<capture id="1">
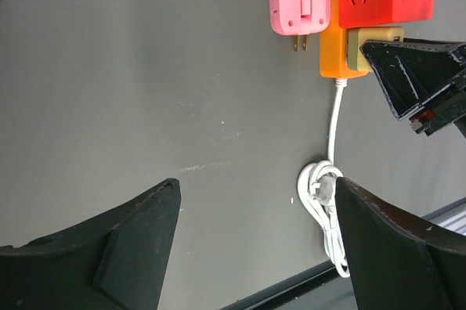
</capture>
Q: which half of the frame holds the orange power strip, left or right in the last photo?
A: Right
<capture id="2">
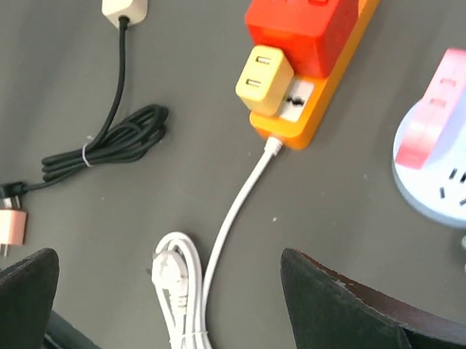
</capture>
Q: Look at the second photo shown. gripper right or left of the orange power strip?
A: Left
